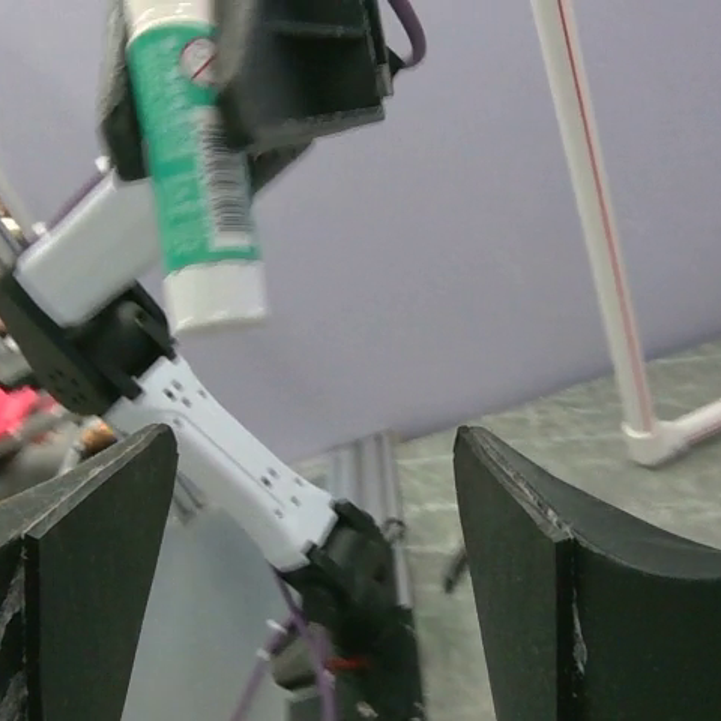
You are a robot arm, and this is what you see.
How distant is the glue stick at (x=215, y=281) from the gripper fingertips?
around 0.045m
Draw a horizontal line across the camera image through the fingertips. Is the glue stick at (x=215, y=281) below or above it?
above
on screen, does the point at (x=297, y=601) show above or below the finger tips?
below
